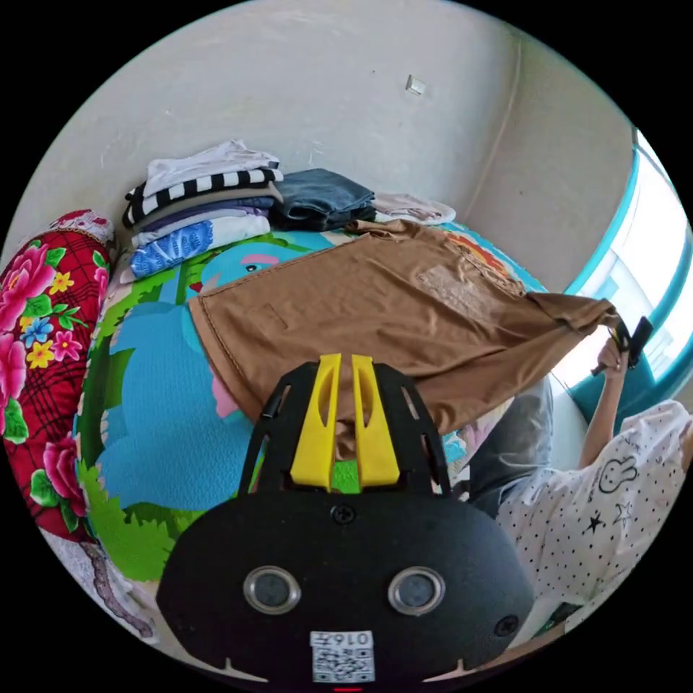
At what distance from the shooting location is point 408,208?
2.479ft

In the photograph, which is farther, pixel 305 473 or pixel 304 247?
pixel 304 247

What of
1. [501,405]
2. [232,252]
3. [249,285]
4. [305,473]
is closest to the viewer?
[305,473]

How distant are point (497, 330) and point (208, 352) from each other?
2.065 feet

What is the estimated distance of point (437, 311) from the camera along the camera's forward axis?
1.412ft

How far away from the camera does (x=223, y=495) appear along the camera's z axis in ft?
0.599

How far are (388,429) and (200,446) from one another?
26.8 cm

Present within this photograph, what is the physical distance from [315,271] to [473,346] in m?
0.398

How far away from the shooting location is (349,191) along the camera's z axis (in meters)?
0.620

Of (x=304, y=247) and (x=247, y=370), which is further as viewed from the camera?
(x=304, y=247)

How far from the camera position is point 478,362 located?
0.365 m

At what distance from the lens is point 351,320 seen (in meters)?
0.378

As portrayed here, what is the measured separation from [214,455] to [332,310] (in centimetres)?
31.4

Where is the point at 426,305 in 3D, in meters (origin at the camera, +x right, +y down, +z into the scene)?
(0.178, -0.109, 0.435)

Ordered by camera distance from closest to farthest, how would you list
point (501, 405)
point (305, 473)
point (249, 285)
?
point (305, 473) → point (501, 405) → point (249, 285)

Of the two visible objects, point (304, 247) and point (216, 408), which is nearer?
point (216, 408)

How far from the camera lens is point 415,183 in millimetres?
1074

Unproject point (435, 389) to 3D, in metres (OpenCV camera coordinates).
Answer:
(0.145, 0.060, 0.318)

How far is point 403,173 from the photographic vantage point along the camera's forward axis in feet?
3.180

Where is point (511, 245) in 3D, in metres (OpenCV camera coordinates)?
(1.545, -1.027, 1.388)

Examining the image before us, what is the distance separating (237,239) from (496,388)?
767 millimetres

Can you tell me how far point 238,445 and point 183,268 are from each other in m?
0.518

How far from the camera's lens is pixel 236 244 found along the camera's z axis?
1.686 ft
